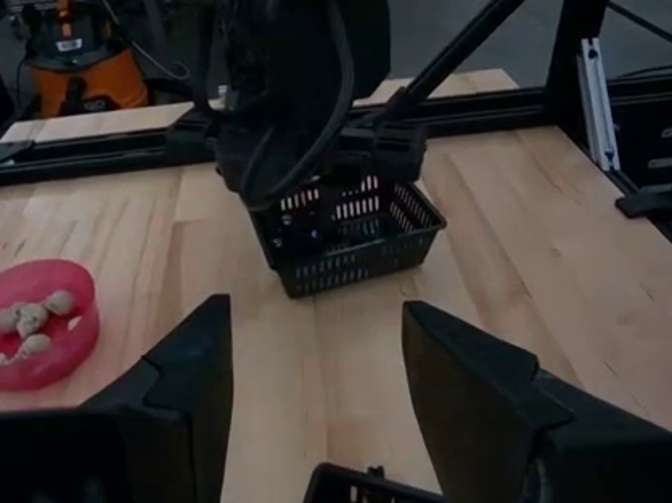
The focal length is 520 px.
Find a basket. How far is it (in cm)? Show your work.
Location: (351, 495)
Endpoints: (307, 492), (428, 492)
Apparent size = 428 − 307 = 121 px
Physical size ≈ 6.8 cm
Depth = focal length × physical size / apparent size = 520 × 6.8 / 121 = 29.2 cm
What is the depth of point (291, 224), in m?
0.49
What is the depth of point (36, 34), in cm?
238.2
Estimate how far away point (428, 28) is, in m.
3.20
